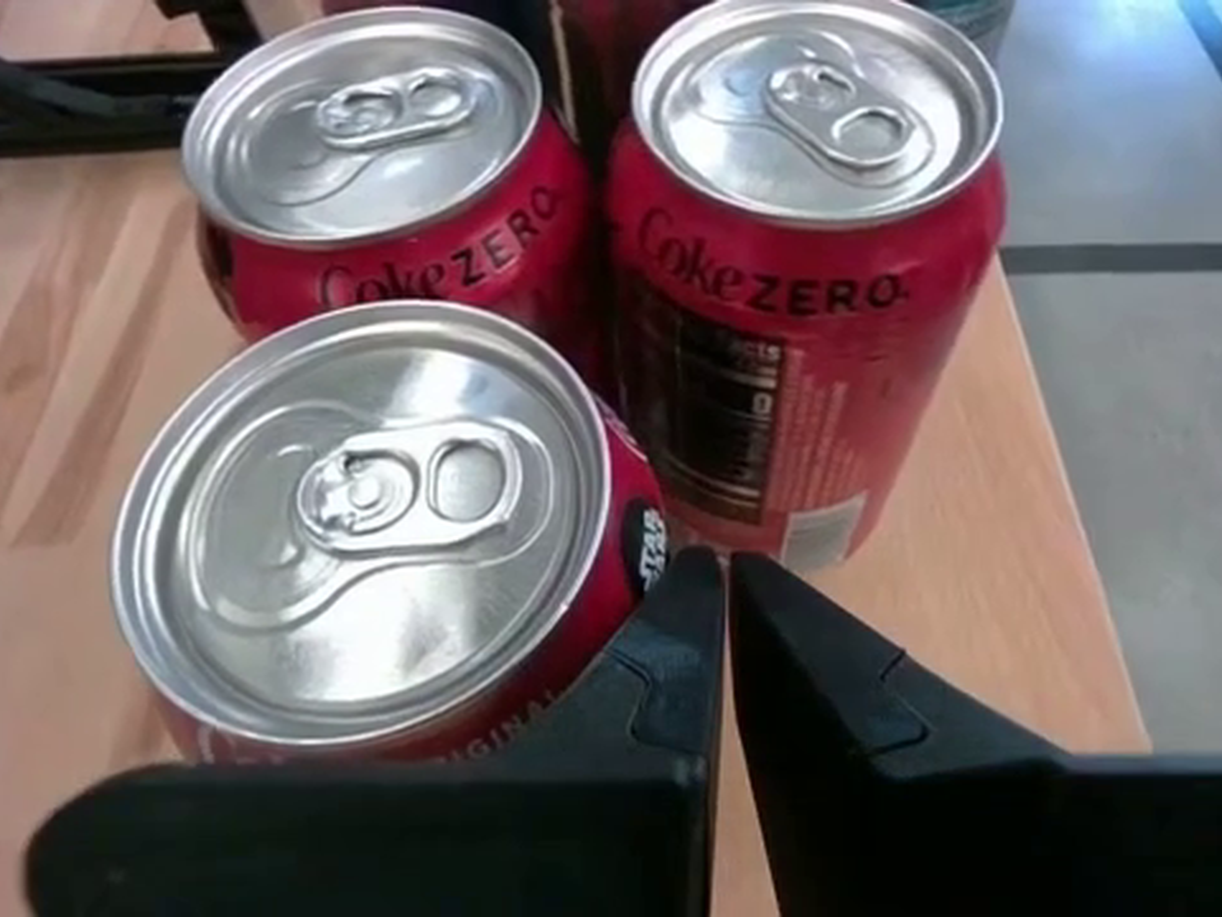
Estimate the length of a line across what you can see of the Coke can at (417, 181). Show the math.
Physical size: about 6.0 cm
Edges: (185, 156), (590, 200)
Size in the image = sqrt((590 - 185)^2 + (200 - 156)^2) = 407 px
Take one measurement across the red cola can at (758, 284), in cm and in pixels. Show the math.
Physical size: about 5.5 cm
Edges: (619, 284), (978, 284)
Size in the image = 978 - 619 = 359 px
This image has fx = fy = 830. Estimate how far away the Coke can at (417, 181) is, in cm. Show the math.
Depth = focal length * physical size / size in the image = 830 * 6.0 / 407 = 12.2 cm
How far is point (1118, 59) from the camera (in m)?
1.864
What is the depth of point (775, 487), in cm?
15.8
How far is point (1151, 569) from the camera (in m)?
1.203
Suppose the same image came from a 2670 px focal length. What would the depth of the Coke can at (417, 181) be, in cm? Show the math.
Depth = focal length * physical size / size in the image = 2670 * 6.0 / 407 = 39.4 cm
